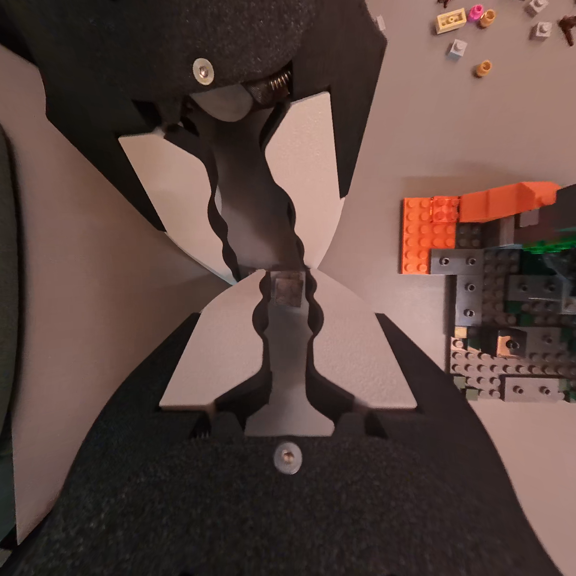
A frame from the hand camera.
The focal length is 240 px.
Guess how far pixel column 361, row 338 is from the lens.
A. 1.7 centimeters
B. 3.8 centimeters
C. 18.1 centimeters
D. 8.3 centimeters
D.
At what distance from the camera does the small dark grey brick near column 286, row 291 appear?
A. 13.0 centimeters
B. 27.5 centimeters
A.
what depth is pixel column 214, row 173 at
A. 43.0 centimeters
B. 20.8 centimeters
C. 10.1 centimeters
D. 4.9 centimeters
C.
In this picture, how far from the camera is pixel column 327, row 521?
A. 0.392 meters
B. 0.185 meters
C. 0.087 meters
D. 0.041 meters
D.
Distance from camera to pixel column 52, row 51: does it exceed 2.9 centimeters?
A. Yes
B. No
A.
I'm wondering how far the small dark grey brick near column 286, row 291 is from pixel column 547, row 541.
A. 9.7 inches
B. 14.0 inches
A.
